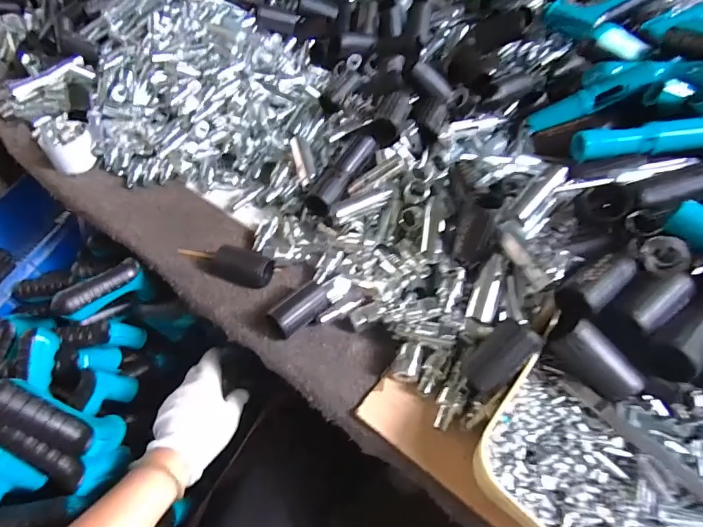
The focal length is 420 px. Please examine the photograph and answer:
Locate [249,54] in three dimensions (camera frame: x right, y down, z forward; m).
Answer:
(-0.157, -0.317, 0.617)

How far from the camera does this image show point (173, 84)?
596 mm

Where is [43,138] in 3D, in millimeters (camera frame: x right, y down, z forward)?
(-445, -181, 558)

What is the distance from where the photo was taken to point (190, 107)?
1.974ft

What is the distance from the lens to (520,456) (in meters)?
0.316

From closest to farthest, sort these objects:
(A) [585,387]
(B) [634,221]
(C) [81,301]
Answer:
(A) [585,387], (B) [634,221], (C) [81,301]

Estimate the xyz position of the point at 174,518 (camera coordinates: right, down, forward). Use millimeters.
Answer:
(-209, 300, 471)

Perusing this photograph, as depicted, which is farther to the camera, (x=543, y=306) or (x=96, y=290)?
(x=96, y=290)

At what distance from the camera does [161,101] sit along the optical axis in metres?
0.604

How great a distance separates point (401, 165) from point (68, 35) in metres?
0.675

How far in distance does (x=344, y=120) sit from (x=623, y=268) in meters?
0.356

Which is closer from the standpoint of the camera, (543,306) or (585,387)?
(585,387)

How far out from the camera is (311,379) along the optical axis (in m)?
0.388

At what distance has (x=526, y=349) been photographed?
0.338 metres

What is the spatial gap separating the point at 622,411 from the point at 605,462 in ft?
0.148

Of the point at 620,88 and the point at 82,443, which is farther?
the point at 620,88

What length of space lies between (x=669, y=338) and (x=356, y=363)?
0.790 feet

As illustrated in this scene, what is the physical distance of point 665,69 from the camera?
472mm

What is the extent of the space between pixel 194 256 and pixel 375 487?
2.157 feet

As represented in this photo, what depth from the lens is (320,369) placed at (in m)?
0.392

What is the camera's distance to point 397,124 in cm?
49.2

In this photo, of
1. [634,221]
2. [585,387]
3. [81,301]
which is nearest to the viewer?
[585,387]

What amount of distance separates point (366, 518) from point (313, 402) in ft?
2.001
